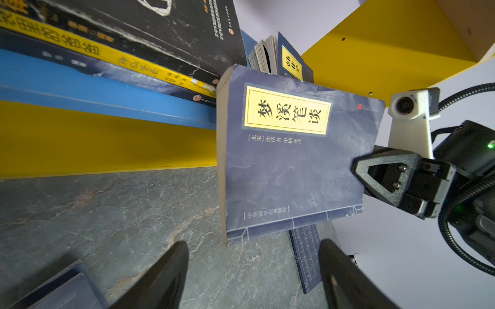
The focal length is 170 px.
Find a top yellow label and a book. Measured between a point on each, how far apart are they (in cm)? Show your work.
Top yellow label: pixel (291, 65), depth: about 28.4 cm
Book: pixel (294, 129), depth: about 16.0 cm
Offset across the image: about 11.7 cm
Depth offset = 28.4 - 16.0 = 12.4 cm
Total distance = sqrt(offset across the image^2 + depth offset^2) = sqrt(11.7^2 + 12.4^2) = 17.0 cm
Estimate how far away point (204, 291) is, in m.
0.251
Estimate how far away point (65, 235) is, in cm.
17.7
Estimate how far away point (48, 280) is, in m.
0.159
